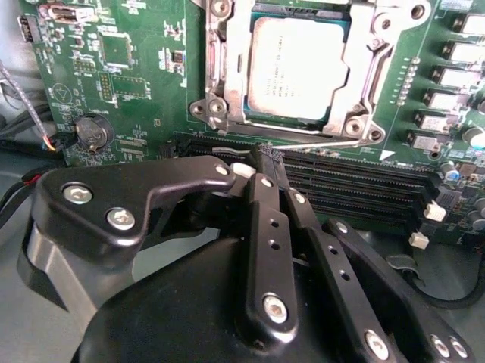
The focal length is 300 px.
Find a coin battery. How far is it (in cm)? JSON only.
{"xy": [93, 129], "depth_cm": 17.9}
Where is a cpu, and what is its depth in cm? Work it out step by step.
Pixel: (300, 69)
Opposite edges: (293, 117), (303, 19)
Apparent span = √((303 − 293)² + (117 − 19)²) = 99 px
True span ≈ 4.3 cm
Distance from the camera = focal length × true span ÷ apparent span = 300 × 4.3 ÷ 99 = 13.0 cm
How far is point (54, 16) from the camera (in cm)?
14.0
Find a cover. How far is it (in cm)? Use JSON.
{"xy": [236, 72], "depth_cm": 14.3}
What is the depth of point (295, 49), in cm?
13.2
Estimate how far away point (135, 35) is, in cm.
15.0
